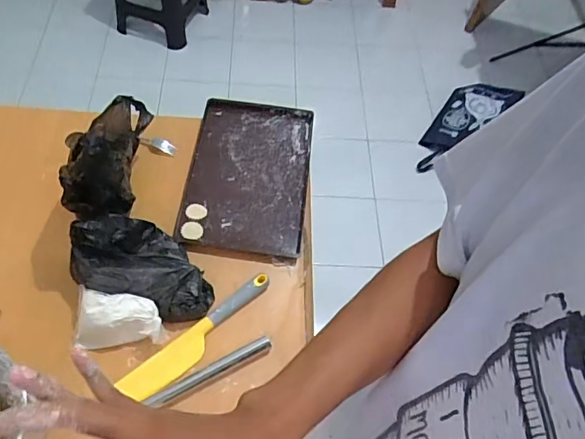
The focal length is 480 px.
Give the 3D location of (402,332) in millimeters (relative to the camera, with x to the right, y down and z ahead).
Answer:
(91, 96, 413)

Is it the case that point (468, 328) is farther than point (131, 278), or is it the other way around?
point (131, 278)

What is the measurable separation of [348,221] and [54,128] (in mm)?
1290

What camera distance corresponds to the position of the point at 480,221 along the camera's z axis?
384 mm

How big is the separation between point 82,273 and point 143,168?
30.2 cm

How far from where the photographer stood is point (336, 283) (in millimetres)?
1826

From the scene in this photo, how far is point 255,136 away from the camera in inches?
41.73

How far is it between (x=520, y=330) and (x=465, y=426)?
89mm

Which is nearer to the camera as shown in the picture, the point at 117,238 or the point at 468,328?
the point at 468,328

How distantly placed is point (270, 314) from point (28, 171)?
1.967 feet

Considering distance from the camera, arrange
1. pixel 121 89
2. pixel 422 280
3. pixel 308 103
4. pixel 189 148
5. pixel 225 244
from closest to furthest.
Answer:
pixel 422 280, pixel 225 244, pixel 189 148, pixel 121 89, pixel 308 103

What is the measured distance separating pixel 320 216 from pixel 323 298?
343 millimetres

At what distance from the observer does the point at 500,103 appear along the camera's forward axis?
86.95 inches

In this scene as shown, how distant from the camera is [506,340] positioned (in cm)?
31.9

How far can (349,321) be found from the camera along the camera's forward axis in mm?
414

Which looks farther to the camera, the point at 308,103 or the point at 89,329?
the point at 308,103

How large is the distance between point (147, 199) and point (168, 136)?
147 millimetres

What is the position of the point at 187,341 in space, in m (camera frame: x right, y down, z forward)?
(-0.178, 0.206, 0.790)

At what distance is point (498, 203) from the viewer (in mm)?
368

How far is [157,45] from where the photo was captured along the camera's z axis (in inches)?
87.33

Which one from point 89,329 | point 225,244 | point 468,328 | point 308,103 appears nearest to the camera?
point 468,328

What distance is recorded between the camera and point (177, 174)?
1.034 meters

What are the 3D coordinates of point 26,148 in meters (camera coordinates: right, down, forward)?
(-0.556, -0.149, 0.955)
